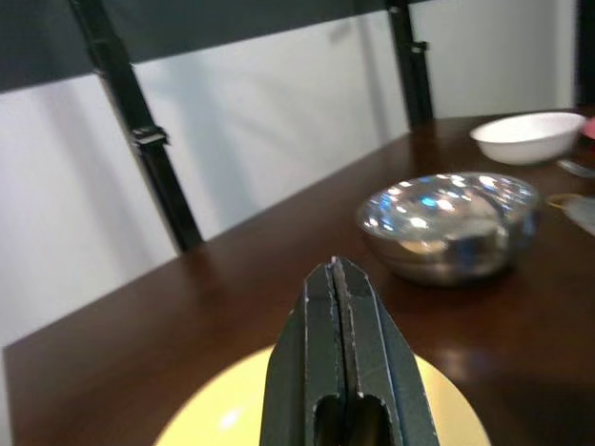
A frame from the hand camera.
Prompt: What's the depth of pixel (10, 392) in this frame in metres?
Response: The distance between the lens and pixel (10, 392) is 0.404m.

Prompt: I'm trying to figure out if pixel (436, 189) or pixel (427, 434) is closer to the camera. Which?
Response: Of pixel (436, 189) and pixel (427, 434), the camera is closer to pixel (427, 434).

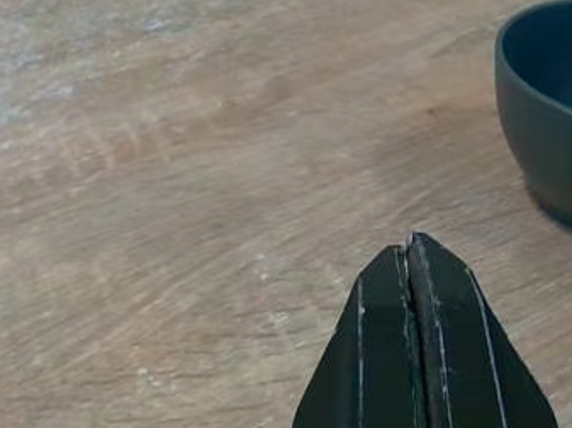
Prompt: What's the depth of pixel (518, 121) in this frame in metres?
Response: The distance between the lens and pixel (518, 121) is 0.231m.

Prompt: I'm trying to figure out if pixel (243, 34) or pixel (364, 162) is closer to the camera. Which?
Response: Of pixel (243, 34) and pixel (364, 162), the camera is closer to pixel (364, 162).

